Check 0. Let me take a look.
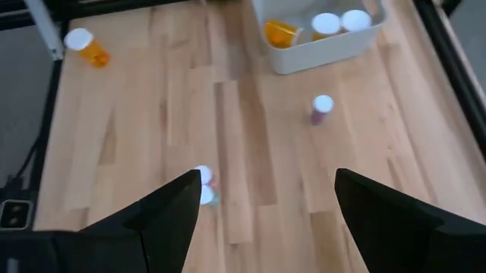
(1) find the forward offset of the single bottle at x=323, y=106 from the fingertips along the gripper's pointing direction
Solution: About 255mm
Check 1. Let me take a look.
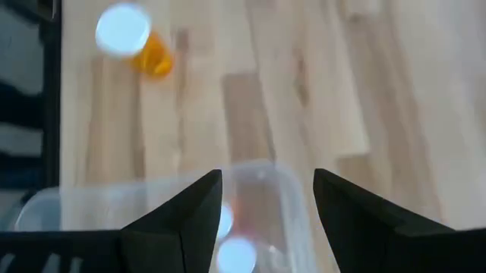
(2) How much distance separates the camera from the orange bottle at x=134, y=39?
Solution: About 196mm
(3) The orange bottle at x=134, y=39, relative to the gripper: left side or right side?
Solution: Left
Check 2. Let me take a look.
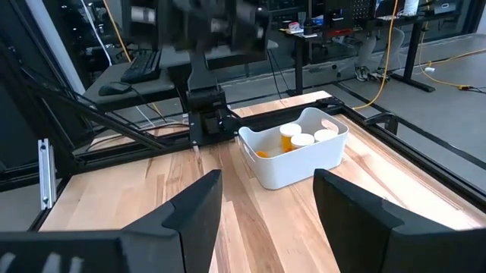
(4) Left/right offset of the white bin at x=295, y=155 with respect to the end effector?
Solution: 72mm to the right
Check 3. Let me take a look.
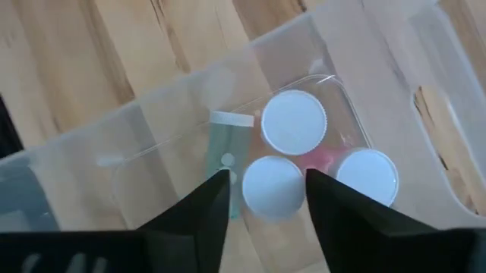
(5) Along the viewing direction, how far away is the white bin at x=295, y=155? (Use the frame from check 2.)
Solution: About 433mm
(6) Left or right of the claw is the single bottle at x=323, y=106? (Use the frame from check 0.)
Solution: Right
